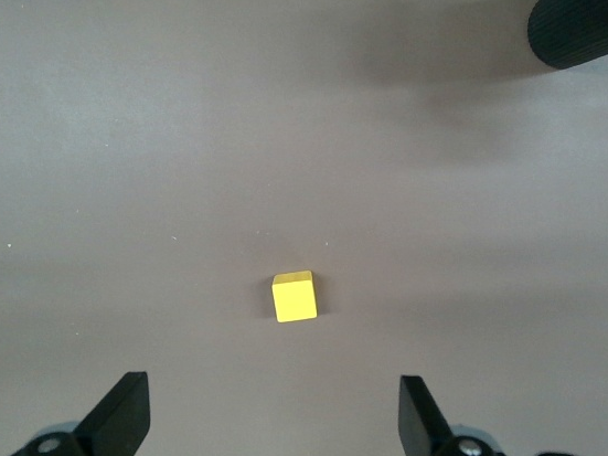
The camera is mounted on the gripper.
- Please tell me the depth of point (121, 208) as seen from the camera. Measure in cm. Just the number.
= 55.5
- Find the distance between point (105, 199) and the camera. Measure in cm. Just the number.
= 55.4
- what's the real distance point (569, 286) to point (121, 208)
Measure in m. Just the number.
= 0.602
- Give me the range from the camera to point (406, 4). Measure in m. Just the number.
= 0.512
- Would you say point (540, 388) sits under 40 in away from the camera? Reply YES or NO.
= YES.
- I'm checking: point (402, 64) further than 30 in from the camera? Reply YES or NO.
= NO.
